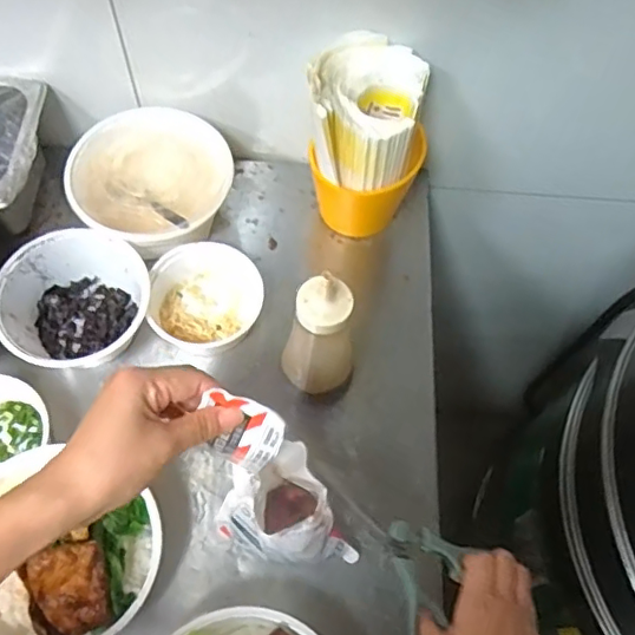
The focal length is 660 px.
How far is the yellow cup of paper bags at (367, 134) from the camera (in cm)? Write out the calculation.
Edge pixels: (365, 31), (365, 238)
Actual size ≈ 20.6 cm
Size in pixels = 238 - 31 = 207 px
Depth = focal length × actual size / size in pixels = 660 × 20.6 / 207 = 65.7 cm
